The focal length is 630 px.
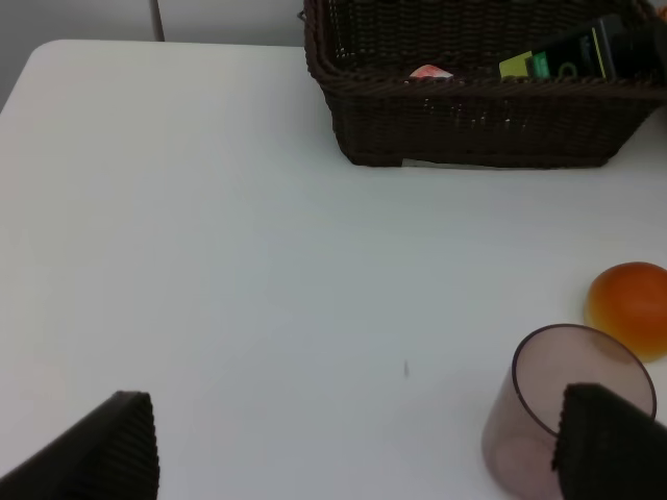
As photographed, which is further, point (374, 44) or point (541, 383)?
point (374, 44)

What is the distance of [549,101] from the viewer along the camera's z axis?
0.48 m

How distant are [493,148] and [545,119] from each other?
0.158ft

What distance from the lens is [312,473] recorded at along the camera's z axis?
0.37 m

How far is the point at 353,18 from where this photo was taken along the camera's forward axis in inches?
23.58

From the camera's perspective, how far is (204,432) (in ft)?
1.26

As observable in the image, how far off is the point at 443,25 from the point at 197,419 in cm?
42.7

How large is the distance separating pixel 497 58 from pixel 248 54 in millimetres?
248

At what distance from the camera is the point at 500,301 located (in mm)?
457

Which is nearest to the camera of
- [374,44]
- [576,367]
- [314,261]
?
[576,367]

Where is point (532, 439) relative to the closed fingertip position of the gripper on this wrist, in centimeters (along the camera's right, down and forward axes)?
(8.9, 5.9, 18.2)

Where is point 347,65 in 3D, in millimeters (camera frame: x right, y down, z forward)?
(8, -183, 613)

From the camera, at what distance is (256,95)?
60.1cm

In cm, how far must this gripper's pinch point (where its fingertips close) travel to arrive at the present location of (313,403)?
28.4

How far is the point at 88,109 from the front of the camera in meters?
0.57

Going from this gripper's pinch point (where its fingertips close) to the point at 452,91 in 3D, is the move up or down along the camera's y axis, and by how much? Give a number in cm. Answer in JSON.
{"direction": "up", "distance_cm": 15.0}

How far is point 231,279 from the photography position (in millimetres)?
459

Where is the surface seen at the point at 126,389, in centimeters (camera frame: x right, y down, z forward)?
(-13.3, 8.5, 40.0)

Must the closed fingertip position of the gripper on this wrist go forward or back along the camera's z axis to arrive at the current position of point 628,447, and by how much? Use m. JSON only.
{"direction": "back", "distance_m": 0.028}

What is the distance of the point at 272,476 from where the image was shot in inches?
14.52

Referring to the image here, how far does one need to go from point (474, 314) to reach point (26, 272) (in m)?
0.32

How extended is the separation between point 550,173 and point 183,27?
397 millimetres

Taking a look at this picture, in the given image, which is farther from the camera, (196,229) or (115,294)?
(196,229)

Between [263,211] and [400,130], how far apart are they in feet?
0.42

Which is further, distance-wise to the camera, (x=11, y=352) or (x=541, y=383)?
(x=11, y=352)

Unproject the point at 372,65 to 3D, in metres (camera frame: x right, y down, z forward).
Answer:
(0.033, -0.184, 0.619)

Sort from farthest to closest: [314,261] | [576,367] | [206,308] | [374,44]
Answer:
[374,44]
[314,261]
[206,308]
[576,367]
